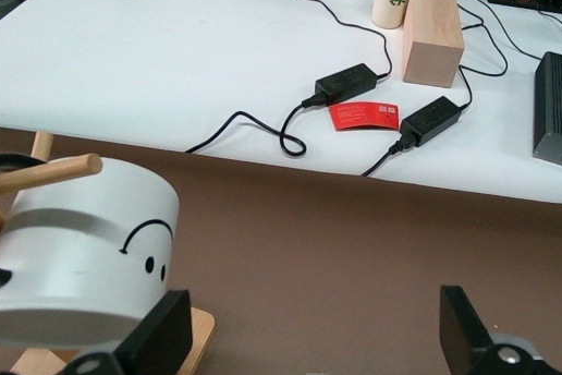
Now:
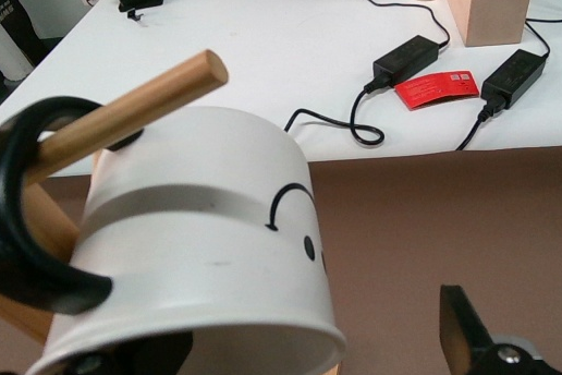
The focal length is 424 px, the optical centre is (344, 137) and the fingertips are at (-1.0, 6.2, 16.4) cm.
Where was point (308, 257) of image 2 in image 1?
[146, 271]
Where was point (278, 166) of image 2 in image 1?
[145, 207]
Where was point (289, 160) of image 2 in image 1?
[155, 203]
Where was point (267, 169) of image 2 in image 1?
[135, 208]
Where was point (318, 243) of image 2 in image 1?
[162, 260]
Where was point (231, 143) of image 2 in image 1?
[114, 186]
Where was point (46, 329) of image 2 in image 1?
out of view
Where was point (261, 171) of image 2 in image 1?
[131, 209]
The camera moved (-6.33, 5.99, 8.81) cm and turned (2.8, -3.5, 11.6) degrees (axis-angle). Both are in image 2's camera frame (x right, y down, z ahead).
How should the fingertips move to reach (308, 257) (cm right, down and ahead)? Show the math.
Match in image 1: (146, 271)
Lens distortion: small
With the camera's turn undone = (146, 271) rotated by (-2.8, 3.5, -11.6) degrees = (206, 325)
Shift in x = 206 − 308 = -102 px
Pixels from centre = 206 − 344 = -138 px
Depth = (focal length × move right − pixels from centre × move ahead) / shift = (424 × (-6.33) − (-138) × 8.81) / (-102) = (-2683.92 − (-1215.78)) / (-102) = -1468.14 / (-102) = 14.4 cm
Right of the camera = (x − centre x) × depth / focal length = (308 − 344) × 14.4 / 424 = -1.2 cm
Down from the camera = (y − centre y) × depth / focal length = (257 − 137) × 14.4 / 424 = 4.1 cm
Offset = (right, down, depth) − fingertips = (-1.2, 4.1, 14.4) − (-1.0, 6.2, 16.4) = (-0.2, -2.1, -2.0) cm
Would closing now pinch that exact spot? no
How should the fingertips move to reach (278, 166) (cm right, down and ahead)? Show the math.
Match in image 1: (145, 207)
Lens distortion: small
With the camera's turn undone = (145, 207) rotated by (-2.8, 3.5, -11.6) degrees = (193, 262)
Shift in y = 262 − 166 = 96 px
Pixels from centre = 262 − 137 = 125 px
Depth = (focal length × move down − pixels from centre × move ahead) / shift = (424 × 5.99 − 125 × 8.81) / 96 = (2539.76 − 1101.25) / 96 = 1438.51 / 96 = 15.0 cm
Right of the camera = (x − centre x) × depth / focal length = (278 − 344) × 15.0 / 424 = -2.3 cm
Down from the camera = (y − centre y) × depth / focal length = (166 − 137) × 15.0 / 424 = 1.0 cm
Offset = (right, down, depth) − fingertips = (-2.3, 1.0, 15.0) − (-1.0, 6.2, 16.4) = (-1.3, -5.2, -1.4) cm
Would closing now pinch that exact spot? no
